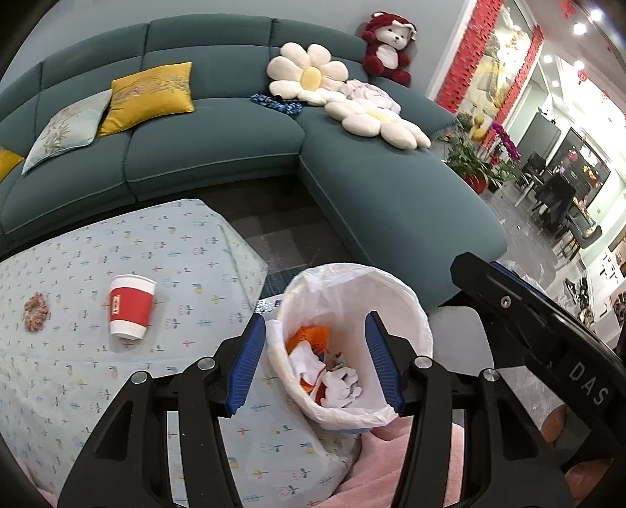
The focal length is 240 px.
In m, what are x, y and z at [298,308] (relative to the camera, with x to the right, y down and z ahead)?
(-0.025, 0.087, 0.379)

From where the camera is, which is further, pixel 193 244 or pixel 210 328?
pixel 193 244

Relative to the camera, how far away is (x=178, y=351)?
269 millimetres

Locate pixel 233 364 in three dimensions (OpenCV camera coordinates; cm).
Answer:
(-3.0, 4.0, 7.8)

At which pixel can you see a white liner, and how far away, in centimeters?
[395,296], 40.1 centimeters

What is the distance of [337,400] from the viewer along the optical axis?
40.6 cm

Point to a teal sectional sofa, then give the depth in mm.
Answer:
(218,156), 753 mm

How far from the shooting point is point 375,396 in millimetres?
402

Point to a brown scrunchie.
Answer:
(36, 310)

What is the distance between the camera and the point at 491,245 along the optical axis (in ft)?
2.440

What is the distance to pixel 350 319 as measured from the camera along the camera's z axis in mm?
480

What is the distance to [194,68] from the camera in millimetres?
837

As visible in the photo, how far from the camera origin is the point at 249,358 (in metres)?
0.091

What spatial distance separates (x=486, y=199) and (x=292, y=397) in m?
2.985

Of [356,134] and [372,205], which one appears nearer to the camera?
[372,205]

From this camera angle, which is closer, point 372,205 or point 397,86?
point 372,205

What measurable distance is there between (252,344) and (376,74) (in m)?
1.837

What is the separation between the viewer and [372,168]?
74.8 cm

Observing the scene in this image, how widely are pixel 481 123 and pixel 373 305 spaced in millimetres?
2471

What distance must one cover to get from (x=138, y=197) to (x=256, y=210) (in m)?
0.547

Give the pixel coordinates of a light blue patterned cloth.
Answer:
(78, 383)
